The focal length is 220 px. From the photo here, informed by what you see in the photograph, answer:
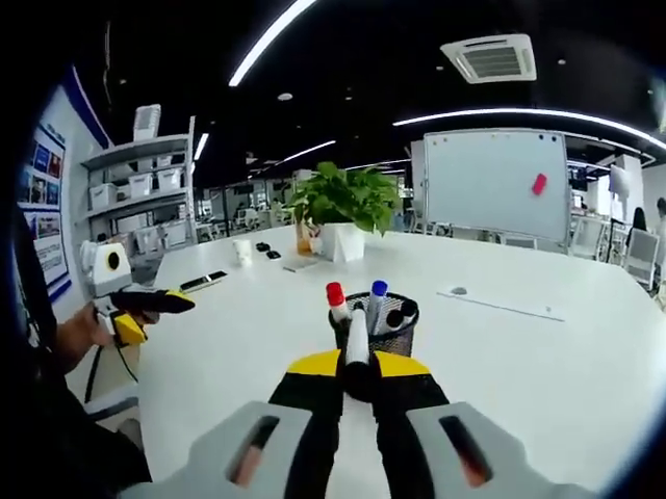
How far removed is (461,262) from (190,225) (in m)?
2.18

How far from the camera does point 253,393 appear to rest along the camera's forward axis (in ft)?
0.69

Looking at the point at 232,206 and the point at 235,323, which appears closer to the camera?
the point at 235,323

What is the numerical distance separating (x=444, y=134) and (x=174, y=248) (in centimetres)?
242.8

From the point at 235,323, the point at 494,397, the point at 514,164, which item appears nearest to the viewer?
the point at 494,397

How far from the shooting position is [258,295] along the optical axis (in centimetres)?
49.8

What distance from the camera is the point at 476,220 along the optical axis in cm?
110.3

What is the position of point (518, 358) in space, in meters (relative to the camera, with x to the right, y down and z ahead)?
(0.239, 0.145, 0.213)

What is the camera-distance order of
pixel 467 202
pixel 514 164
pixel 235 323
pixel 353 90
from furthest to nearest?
pixel 353 90 → pixel 467 202 → pixel 514 164 → pixel 235 323

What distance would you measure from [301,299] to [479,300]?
381 mm

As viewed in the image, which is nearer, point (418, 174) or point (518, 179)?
point (518, 179)

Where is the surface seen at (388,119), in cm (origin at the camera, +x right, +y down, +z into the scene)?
(77.5, -262.5, 358.2)

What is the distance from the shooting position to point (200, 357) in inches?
10.29

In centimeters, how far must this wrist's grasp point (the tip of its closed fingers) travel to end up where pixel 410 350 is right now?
10.3

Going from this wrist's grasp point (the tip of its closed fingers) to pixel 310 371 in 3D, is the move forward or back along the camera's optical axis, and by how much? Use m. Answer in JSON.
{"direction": "back", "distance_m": 0.043}

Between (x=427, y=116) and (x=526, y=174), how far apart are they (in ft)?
10.77

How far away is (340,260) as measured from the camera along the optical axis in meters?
0.73

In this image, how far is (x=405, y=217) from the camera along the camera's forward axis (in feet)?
14.58

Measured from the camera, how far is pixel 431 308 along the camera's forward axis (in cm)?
39.4

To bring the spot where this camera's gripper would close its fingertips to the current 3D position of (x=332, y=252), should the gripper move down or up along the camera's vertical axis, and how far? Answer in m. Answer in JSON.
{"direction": "up", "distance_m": 0.066}

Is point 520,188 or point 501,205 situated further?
point 501,205

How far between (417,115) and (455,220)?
10.704 feet

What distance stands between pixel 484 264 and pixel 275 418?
71.1cm

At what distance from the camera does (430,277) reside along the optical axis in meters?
0.55

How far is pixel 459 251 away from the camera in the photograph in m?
0.78

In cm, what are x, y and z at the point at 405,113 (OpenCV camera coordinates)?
(103.8, -258.2, 329.7)

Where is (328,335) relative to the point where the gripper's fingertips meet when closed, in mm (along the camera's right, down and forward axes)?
(-43, 73, 206)
